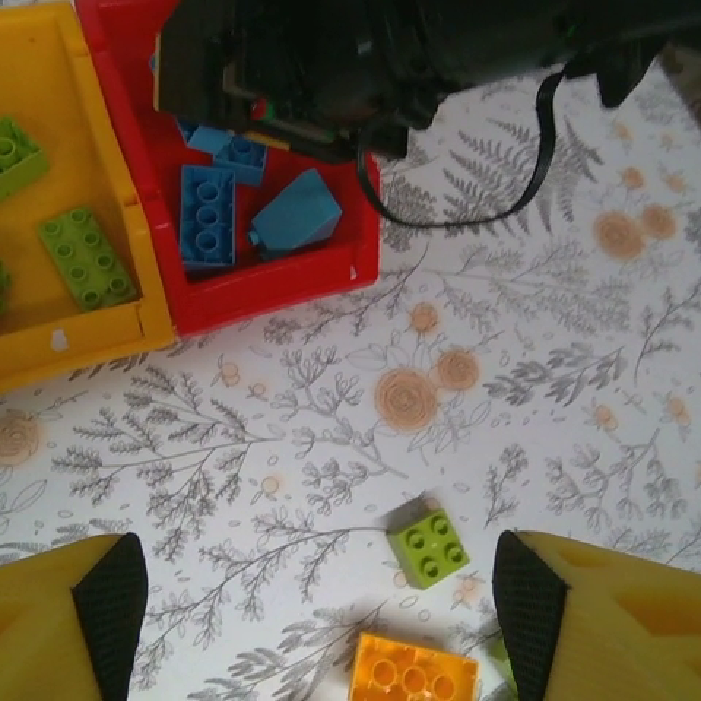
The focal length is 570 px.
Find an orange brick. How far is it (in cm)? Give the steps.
Location: (414, 675)
Opposite edges: (354, 666), (478, 666)
Apparent size = 478 - 354 = 124 px
Real size: about 6.5 cm
Depth = focal length * real size / apparent size = 570 * 6.5 / 124 = 29.9 cm
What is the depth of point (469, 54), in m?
0.175
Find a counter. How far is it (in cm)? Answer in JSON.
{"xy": [275, 424], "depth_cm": 32.7}
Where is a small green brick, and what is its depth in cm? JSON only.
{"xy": [428, 544], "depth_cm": 30.4}
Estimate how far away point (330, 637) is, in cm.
29.9
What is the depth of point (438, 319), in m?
0.368
